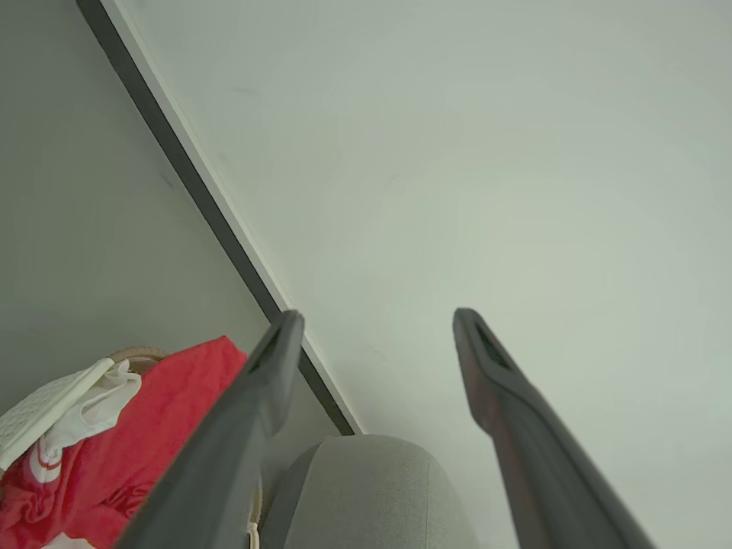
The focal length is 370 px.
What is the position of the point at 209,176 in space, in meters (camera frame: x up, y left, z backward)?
(0.178, 0.284, -0.683)

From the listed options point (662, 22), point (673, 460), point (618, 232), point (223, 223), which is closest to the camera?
point (662, 22)

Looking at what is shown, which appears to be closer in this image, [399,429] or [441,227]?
[441,227]

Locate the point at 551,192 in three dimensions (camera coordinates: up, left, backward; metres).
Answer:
(0.134, -0.304, -0.606)

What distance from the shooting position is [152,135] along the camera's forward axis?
66.4cm

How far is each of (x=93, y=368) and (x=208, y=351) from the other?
12.6 centimetres

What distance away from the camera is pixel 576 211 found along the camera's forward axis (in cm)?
61.4

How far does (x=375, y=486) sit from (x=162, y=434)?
1.192 ft

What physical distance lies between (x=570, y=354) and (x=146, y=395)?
2.498ft

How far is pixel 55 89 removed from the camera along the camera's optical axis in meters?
0.518

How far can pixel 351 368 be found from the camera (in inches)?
35.07

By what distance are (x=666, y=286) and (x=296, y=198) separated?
0.687m

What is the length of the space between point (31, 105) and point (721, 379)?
1.282 m

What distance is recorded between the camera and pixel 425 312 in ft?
2.525

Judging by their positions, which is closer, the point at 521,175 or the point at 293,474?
the point at 521,175

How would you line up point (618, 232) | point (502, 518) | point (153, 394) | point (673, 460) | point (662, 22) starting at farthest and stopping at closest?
point (502, 518) → point (673, 460) → point (618, 232) → point (662, 22) → point (153, 394)

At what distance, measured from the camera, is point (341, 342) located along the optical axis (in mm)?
853

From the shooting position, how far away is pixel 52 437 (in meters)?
0.276

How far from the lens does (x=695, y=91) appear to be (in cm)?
50.0

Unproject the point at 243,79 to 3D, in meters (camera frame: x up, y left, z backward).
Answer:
(0.309, 0.193, -0.597)

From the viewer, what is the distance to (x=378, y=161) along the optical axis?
0.627 m

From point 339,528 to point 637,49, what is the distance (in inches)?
31.89

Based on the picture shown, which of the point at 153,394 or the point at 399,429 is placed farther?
the point at 399,429
